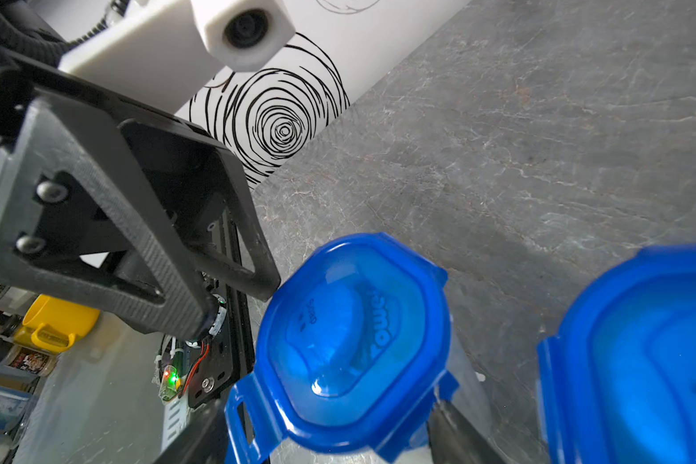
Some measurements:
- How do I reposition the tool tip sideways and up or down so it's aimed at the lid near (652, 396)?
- right: 2.9 inches, up: 1.2 inches
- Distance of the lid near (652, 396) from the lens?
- 2.6 inches
